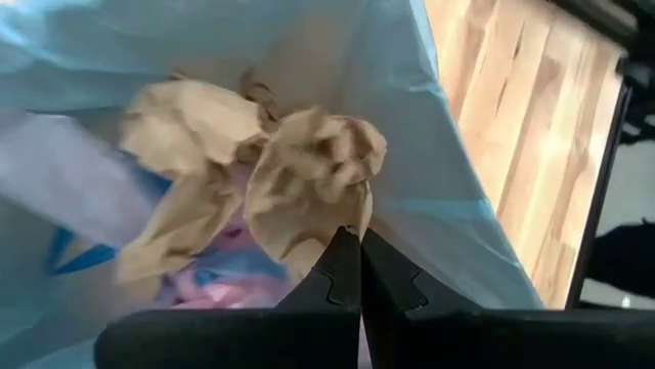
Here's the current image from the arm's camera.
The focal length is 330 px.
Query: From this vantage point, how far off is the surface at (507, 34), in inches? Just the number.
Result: 16.6
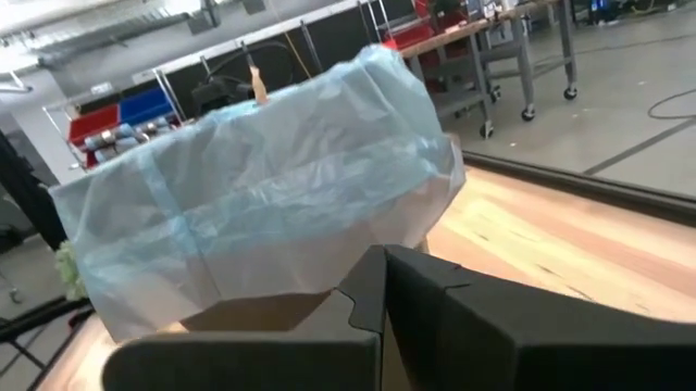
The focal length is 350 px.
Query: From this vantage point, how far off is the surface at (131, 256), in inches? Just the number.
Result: 7.0
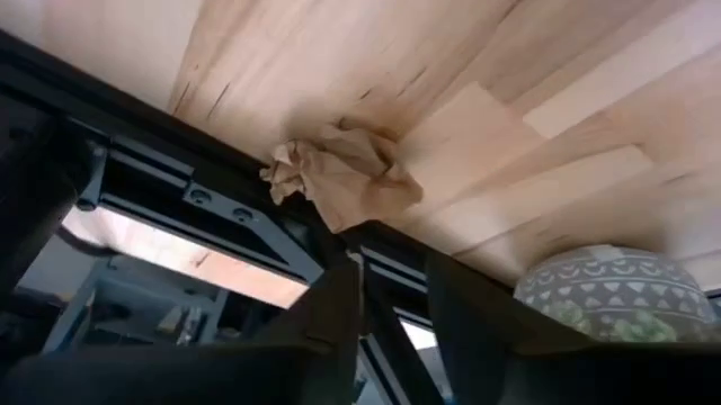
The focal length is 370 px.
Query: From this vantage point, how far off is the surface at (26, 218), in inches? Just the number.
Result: 5.4
